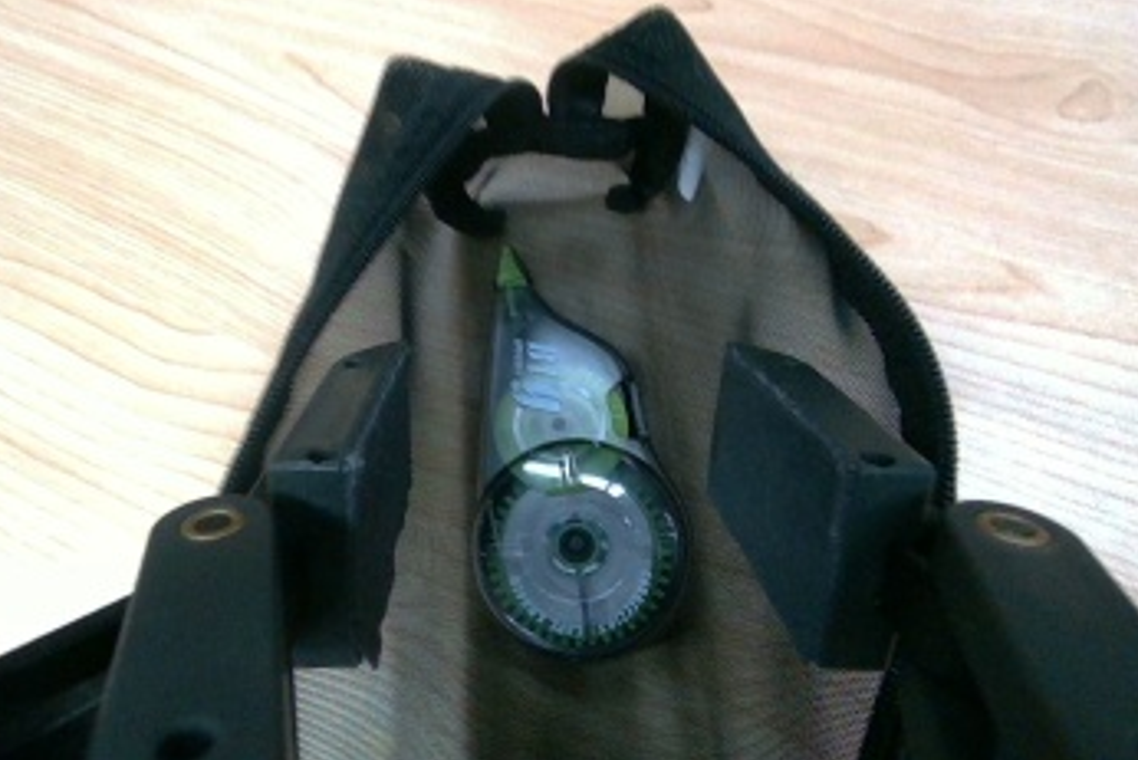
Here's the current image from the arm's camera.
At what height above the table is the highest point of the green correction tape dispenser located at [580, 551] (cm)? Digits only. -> 2.3
